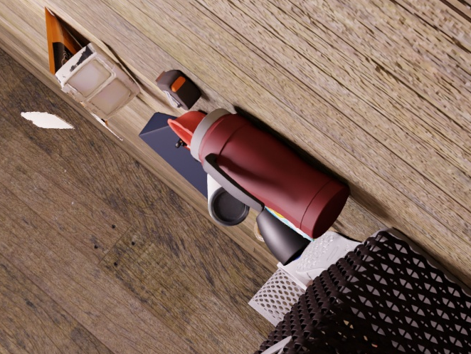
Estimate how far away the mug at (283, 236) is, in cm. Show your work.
Edge pixels: (256, 217), (303, 252)
Real size parallel to the image plane ≈ 10.8 cm
Apparent size = √((303 − 256)² + (252 − 217)²) = 59 px
Focal length ≈ 650 px
Depth = focal length × real size / apparent size = 650 × 10.8 / 59 = 119.0 cm
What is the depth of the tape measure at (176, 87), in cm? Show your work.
Edge pixels: (161, 73), (194, 104)
Real size parallel to the image plane ≈ 6.5 cm
Apparent size = √((194 − 161)² + (104 − 73)²) = 45 px
Depth = focal length × real size / apparent size = 650 × 6.5 / 45 = 93.9 cm
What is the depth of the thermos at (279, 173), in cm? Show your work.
Edge pixels: (198, 123), (337, 217)
Real size parallel to the image plane ≈ 20.9 cm
Apparent size = √((337 − 198)² + (217 − 123)²) = 168 px
Depth = focal length × real size / apparent size = 650 × 20.9 / 168 = 80.9 cm
